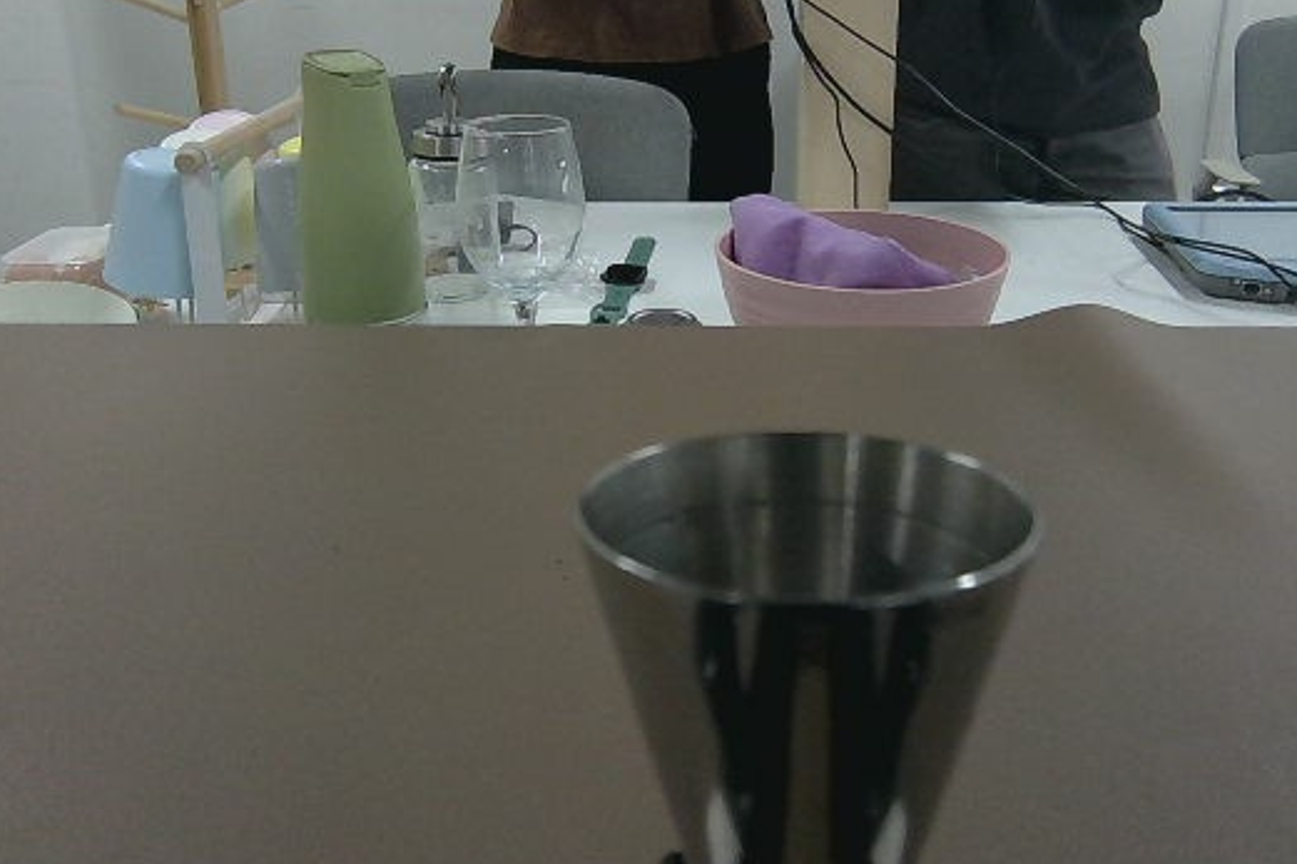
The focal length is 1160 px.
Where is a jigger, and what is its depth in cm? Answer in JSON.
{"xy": [820, 628], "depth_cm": 16.2}
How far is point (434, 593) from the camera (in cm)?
37.5
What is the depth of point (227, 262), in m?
0.742
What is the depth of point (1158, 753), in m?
0.305
